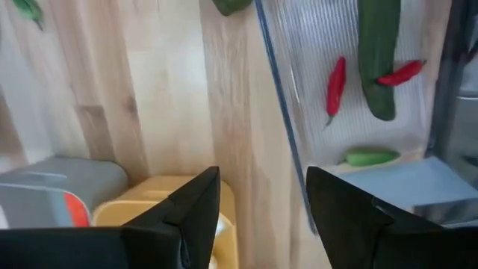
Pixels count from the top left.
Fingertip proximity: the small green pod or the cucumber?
The cucumber
